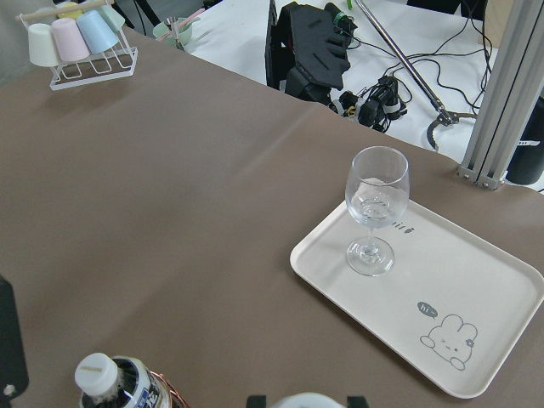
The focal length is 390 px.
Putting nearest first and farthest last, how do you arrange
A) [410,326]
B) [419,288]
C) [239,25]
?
[410,326] < [419,288] < [239,25]

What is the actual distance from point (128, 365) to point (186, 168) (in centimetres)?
48.1

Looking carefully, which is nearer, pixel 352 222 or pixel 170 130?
pixel 352 222

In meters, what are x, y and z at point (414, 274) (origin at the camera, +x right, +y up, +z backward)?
(0.204, -0.103, -0.569)

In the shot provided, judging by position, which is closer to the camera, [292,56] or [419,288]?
[419,288]

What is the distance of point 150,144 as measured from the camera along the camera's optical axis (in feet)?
2.797

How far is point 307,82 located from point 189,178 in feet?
1.181

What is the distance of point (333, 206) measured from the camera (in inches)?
26.41

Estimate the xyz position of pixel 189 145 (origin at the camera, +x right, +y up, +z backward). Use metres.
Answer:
(-0.177, 0.120, -0.830)

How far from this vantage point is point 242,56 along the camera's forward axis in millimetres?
1242

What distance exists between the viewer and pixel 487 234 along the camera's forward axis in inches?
23.36

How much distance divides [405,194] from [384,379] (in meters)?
0.231

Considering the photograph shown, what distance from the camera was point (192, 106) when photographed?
921mm

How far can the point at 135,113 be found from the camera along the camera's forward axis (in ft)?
3.066

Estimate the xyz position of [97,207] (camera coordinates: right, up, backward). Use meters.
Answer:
(-0.334, -0.010, -0.748)

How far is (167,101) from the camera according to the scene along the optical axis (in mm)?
948

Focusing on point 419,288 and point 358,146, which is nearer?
point 419,288

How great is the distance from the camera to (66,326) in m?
0.594

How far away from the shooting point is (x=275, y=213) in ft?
2.227

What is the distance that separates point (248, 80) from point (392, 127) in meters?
0.363

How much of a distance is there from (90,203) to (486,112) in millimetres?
700

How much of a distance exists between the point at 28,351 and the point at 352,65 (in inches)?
40.03

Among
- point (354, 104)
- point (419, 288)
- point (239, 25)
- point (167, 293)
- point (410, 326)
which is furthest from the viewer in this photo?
point (239, 25)
